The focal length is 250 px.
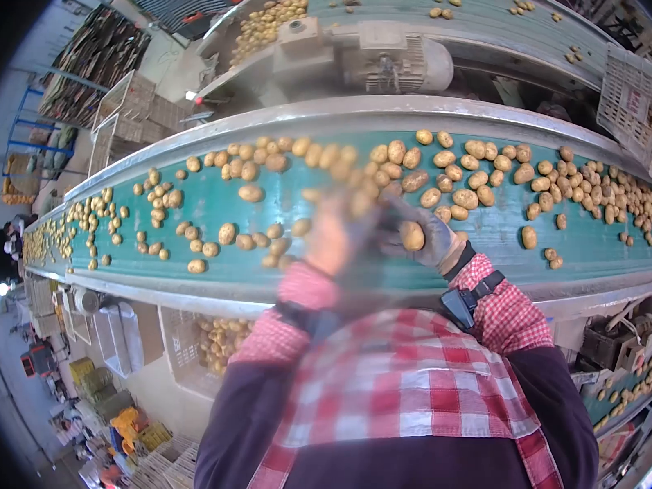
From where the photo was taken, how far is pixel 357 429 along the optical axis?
16.4 cm

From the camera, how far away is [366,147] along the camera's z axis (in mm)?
510

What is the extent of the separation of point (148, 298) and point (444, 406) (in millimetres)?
796

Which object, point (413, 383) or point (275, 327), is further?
point (275, 327)

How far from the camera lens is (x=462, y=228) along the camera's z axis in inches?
19.26

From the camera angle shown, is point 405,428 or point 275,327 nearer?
point 405,428

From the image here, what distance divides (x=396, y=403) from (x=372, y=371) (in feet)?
0.146

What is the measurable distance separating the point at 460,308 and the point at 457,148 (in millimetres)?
345

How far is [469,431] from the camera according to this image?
0.133m

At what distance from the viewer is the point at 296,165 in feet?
1.875

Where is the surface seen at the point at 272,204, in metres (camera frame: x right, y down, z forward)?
(-0.127, -0.094, 0.584)

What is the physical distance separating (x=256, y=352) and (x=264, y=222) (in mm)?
334

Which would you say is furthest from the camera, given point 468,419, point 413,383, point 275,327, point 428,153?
point 428,153

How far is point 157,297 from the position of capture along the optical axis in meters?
0.629

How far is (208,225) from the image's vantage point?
0.622m

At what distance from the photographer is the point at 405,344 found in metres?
0.245

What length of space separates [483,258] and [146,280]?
899 mm

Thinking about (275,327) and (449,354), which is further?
(275,327)

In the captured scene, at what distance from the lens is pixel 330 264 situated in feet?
1.278

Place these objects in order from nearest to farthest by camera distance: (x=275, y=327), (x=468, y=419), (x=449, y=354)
(x=468, y=419)
(x=449, y=354)
(x=275, y=327)

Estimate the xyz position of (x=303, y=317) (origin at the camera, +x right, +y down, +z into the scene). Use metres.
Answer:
(-0.035, 0.108, 0.361)

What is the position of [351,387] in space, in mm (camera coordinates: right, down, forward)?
(21, 134, 208)

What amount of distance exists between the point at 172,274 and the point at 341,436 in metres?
0.678
